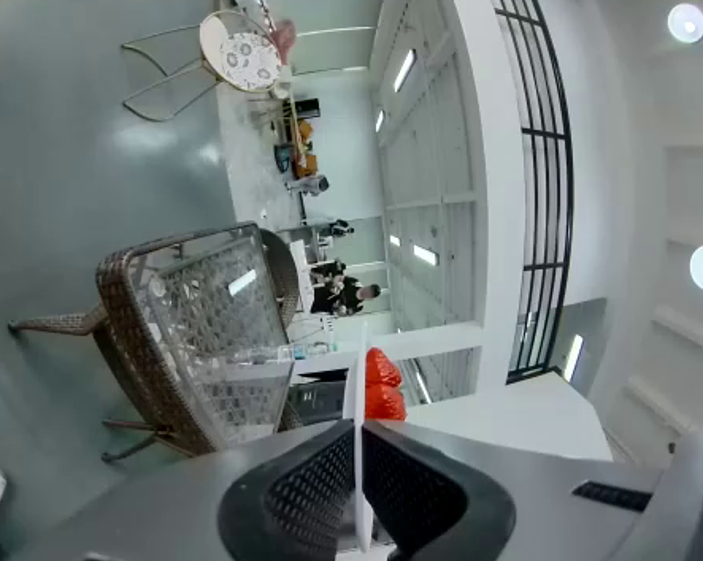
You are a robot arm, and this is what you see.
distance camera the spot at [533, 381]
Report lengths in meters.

About 2.455 m

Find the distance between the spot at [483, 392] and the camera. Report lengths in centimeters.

About 246.8 cm

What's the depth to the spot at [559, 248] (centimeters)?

About 217.9 cm

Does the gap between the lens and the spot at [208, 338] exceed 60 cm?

No

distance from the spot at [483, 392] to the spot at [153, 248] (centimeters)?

About 318.8 cm

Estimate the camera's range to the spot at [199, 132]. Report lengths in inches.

About 55.6 in

